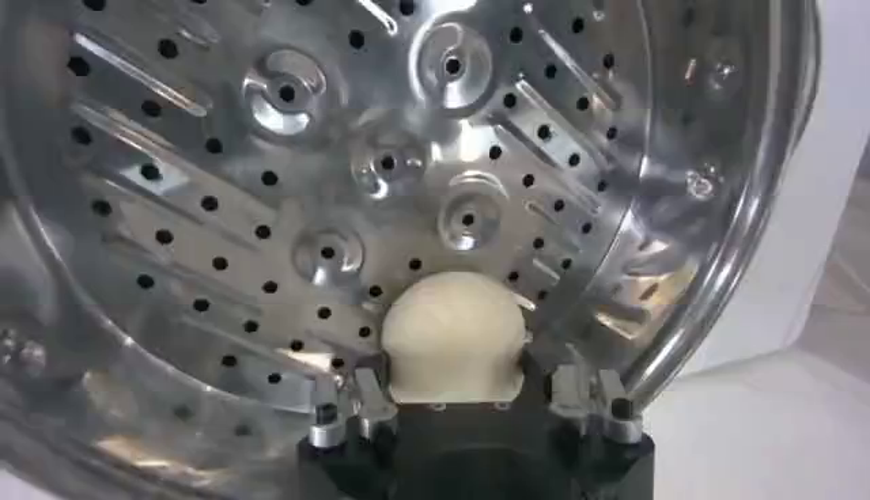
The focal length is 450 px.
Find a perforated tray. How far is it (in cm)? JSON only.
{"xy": [313, 204], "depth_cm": 20.0}
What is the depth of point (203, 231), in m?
0.191
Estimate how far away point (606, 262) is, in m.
0.250
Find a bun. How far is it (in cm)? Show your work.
Location: (453, 336)
Endpoints: (381, 339), (526, 336)
Size in pixels = sqrt((526 - 381)**2 + (339 - 336)**2) = 145 px
True size ~ 6.7 cm
Depth = focal length * true size / size in pixels = 450 * 6.7 / 145 = 20.8 cm
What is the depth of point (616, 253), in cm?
24.6
